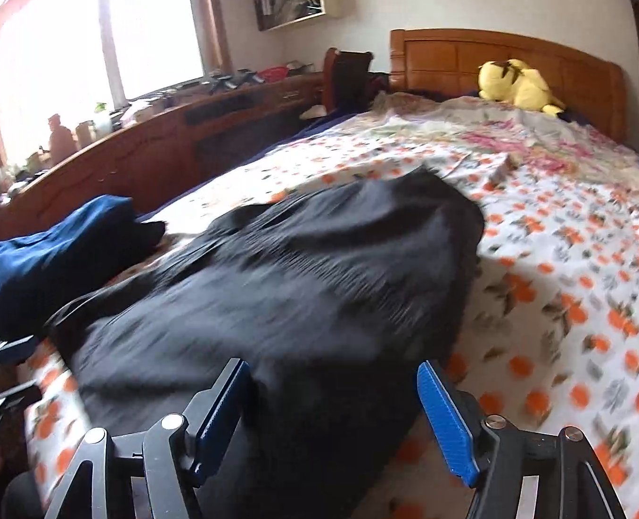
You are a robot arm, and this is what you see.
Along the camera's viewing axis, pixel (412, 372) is 11.2cm out.
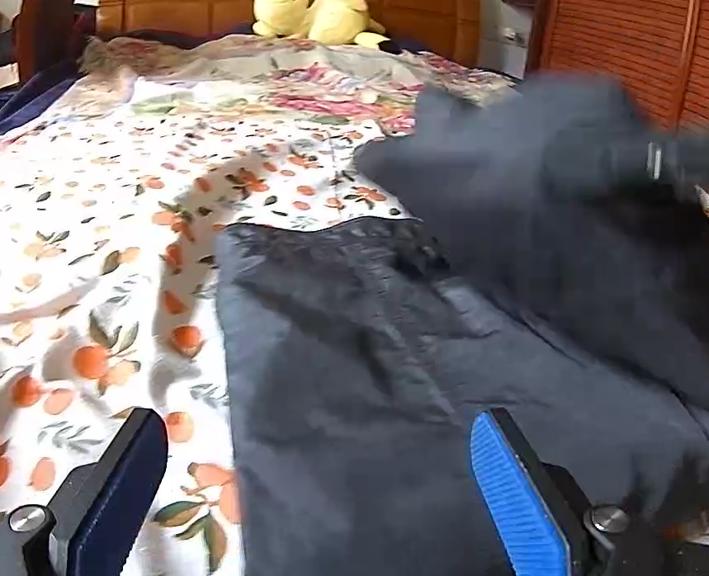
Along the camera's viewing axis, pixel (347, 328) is 27.3cm out.
